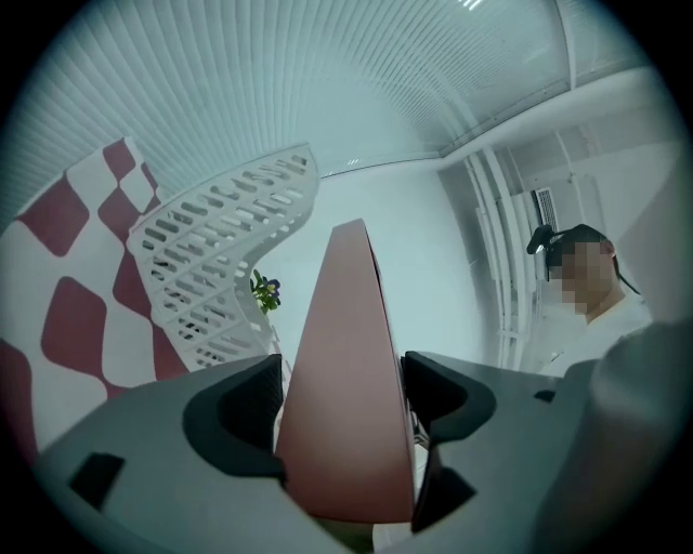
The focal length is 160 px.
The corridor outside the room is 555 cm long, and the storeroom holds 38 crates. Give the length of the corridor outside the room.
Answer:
555 cm
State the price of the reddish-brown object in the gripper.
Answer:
Can't tell from the photo
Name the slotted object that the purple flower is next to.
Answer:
The white slotted holder
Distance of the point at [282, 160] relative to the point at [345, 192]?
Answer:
90.1 cm.
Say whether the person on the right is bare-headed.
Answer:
No, the person is wearing something dark on their head.
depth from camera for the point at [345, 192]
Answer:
99.6 cm.
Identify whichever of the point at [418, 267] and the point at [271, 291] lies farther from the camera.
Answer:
The point at [418, 267].
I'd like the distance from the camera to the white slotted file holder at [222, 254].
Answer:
18.1 cm.
